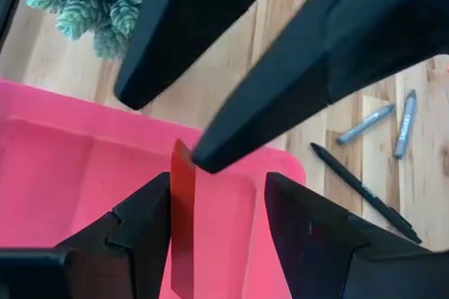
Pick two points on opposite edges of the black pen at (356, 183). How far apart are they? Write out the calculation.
Real size ≈ 14.4 cm
Opposite edges: (312, 143), (420, 242)
Apparent size = sqrt((420 - 312)^2 + (242 - 143)^2) = 147 px
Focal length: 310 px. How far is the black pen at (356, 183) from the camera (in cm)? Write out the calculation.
Distance from the camera = focal length * real size / apparent size = 310 * 14.4 / 147 = 30.4 cm
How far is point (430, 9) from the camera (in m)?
0.07
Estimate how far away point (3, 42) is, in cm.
27.5
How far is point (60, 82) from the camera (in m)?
0.28
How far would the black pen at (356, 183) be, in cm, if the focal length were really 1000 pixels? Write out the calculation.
Distance from the camera = focal length * real size / apparent size = 1000 * 14.4 / 147 = 98.0 cm
